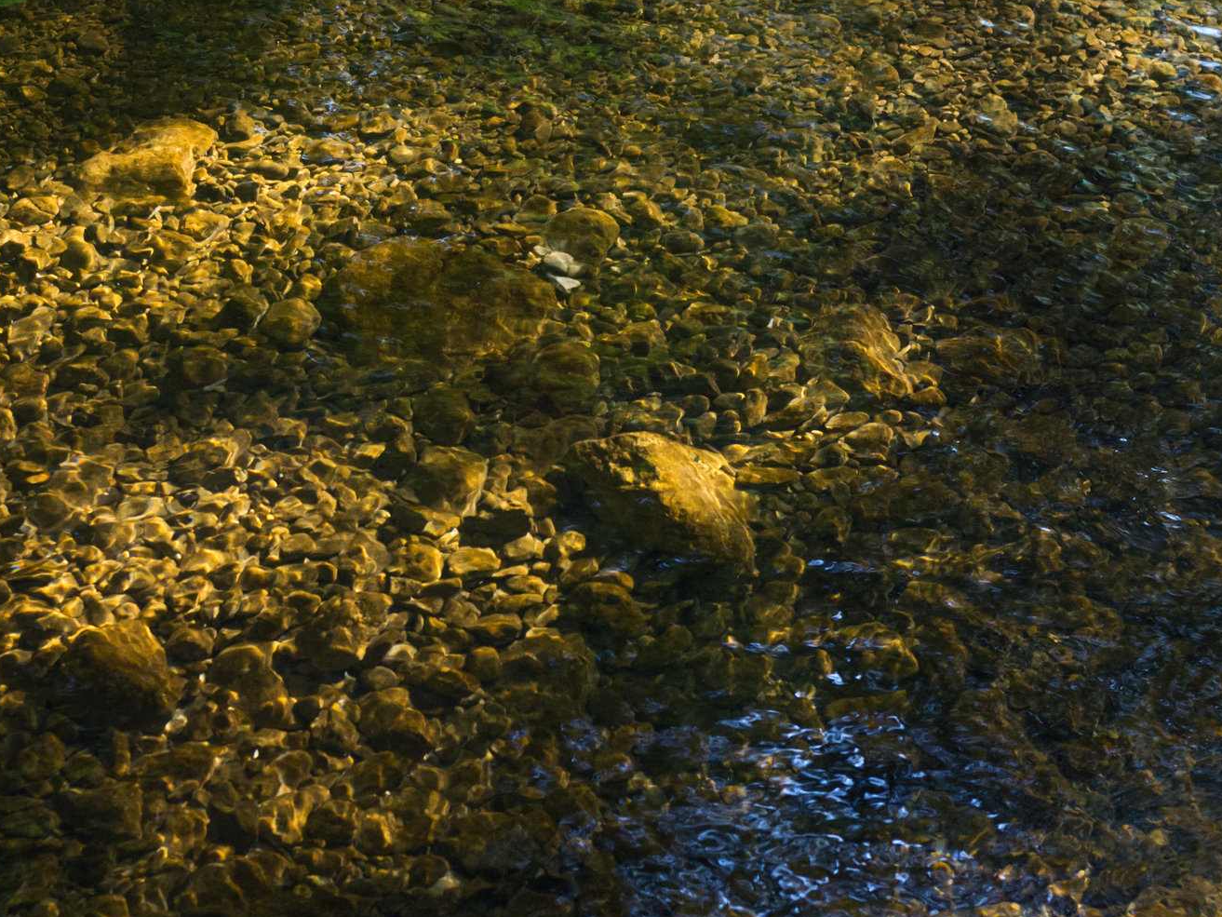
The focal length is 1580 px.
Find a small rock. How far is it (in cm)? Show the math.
Pixel: (666, 497)
Edges: (571, 447), (754, 543)
Span in pixels = sqrt((754 - 571)^2 + (543 - 447)^2) = 207 px
Actual span ≈ 29.2 cm
Depth = focal length * actual span / span in pixels = 1580 * 29.2 / 207 = 222.9 cm
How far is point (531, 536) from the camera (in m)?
2.208
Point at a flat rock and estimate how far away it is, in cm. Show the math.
Pixel: (436, 303)
Edges: (333, 299), (557, 306)
Span in pixels = sqrt((557 - 333)^2 + (306 - 299)^2) = 224 px
Actual span ≈ 35.8 cm
Depth = focal length * actual span / span in pixels = 1580 * 35.8 / 224 = 252.5 cm
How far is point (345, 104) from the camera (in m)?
2.877
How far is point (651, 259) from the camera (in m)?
2.610
